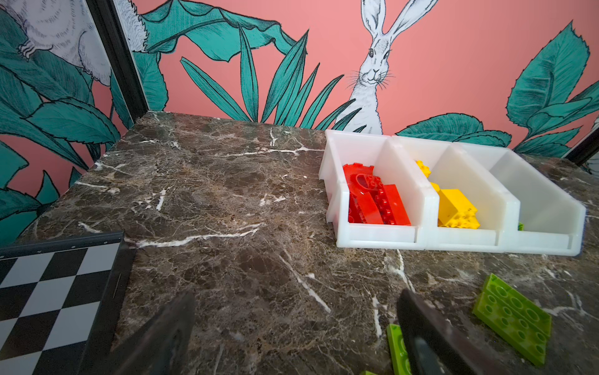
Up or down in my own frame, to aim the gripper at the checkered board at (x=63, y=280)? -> It's down.
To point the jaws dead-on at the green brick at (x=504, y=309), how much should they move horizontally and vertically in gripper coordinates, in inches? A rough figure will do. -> Move 10 inches right and 6 inches down.
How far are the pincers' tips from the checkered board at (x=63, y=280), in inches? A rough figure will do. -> Roughly 9 inches.
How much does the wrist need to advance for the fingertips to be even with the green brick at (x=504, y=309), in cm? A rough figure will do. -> About 9 centimetres, forward only.
